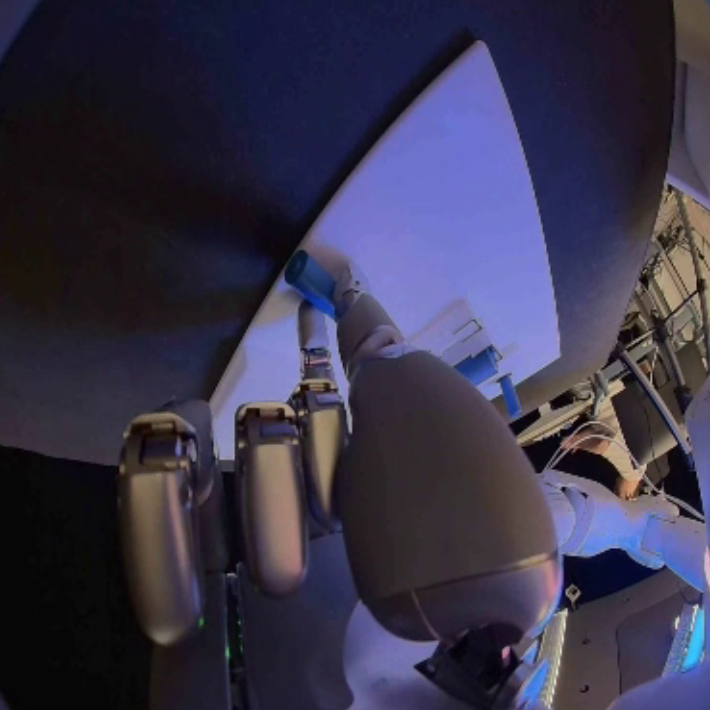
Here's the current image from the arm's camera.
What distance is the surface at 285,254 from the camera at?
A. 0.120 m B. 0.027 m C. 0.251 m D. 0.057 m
A

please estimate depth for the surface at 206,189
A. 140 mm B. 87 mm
B

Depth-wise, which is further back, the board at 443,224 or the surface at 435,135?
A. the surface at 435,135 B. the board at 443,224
B

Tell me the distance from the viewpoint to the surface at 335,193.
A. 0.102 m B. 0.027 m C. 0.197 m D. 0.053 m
A

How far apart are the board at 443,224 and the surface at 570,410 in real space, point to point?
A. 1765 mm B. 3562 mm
A

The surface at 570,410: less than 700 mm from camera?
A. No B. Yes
A

